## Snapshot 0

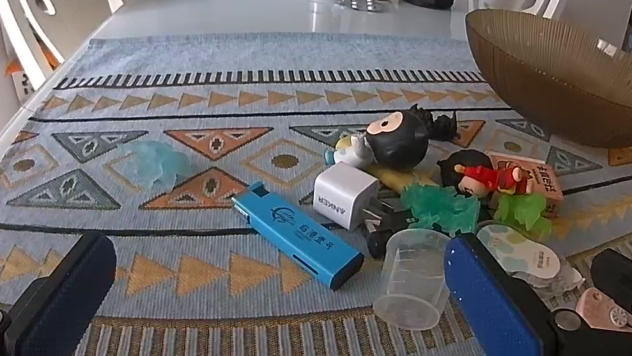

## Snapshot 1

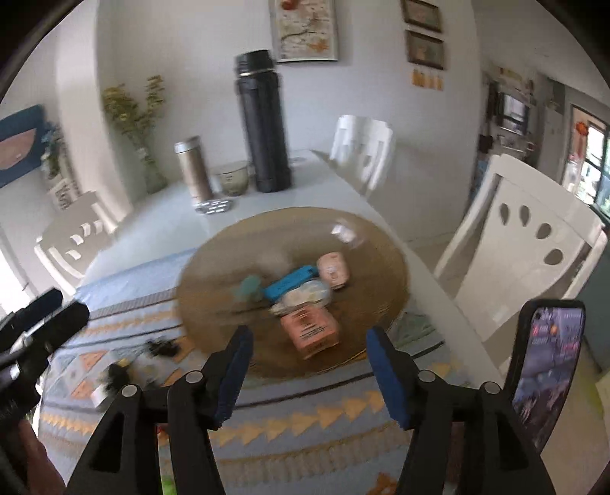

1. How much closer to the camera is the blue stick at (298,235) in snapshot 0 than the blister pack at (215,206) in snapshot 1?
36.8 cm.
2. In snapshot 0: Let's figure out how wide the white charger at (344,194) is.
3.2 cm.
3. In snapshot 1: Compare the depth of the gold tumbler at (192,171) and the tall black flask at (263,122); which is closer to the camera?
The tall black flask.
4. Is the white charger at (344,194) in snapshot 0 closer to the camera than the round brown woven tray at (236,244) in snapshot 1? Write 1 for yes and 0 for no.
1
